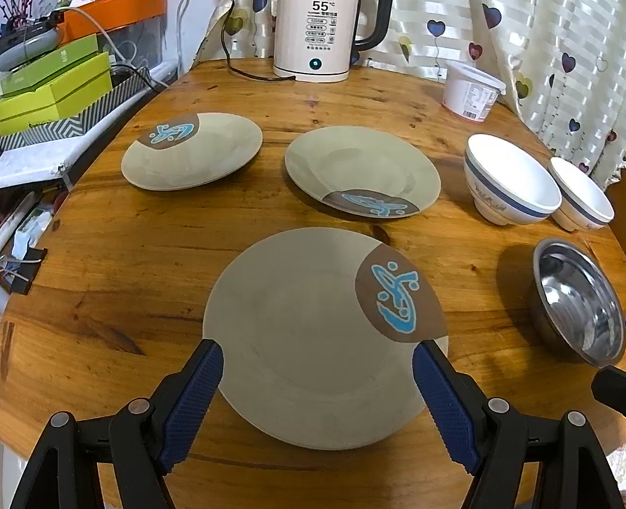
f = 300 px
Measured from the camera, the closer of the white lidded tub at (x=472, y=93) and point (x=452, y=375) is point (x=452, y=375).
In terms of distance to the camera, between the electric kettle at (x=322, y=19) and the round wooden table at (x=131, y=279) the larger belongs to the electric kettle.
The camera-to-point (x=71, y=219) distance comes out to 226 millimetres.
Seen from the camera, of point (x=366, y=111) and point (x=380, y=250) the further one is point (x=366, y=111).
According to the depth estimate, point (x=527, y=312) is 203 millimetres from the camera.
